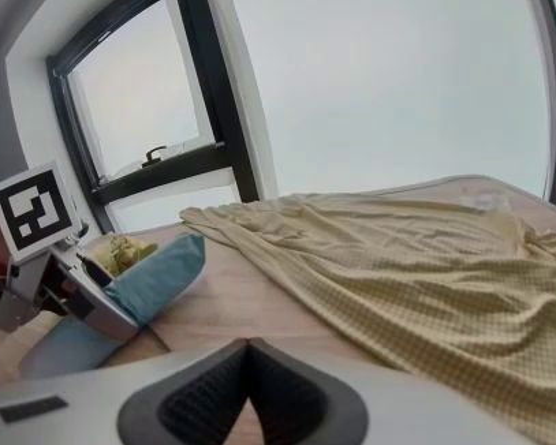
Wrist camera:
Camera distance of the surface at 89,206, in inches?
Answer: 33.9 in
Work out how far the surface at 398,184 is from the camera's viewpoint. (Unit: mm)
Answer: 831 mm
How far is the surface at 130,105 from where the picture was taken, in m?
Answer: 0.766 m
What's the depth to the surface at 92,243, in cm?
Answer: 60.3 cm
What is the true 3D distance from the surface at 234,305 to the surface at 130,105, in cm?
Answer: 107.1 cm
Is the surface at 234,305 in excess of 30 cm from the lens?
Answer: no
